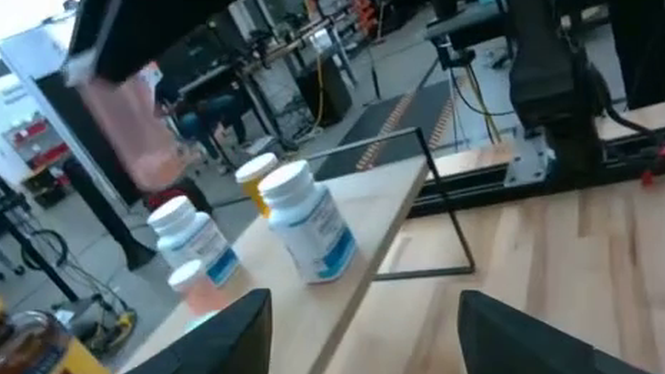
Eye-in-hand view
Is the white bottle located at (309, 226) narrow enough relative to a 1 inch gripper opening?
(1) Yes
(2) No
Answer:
(2) No
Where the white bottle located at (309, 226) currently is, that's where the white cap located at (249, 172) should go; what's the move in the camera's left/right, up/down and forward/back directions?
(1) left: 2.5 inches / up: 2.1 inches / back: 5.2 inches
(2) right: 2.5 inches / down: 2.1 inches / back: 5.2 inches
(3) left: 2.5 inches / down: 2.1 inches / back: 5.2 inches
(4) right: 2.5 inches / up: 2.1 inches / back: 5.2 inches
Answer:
(2) right: 2.5 inches / down: 2.1 inches / back: 5.2 inches
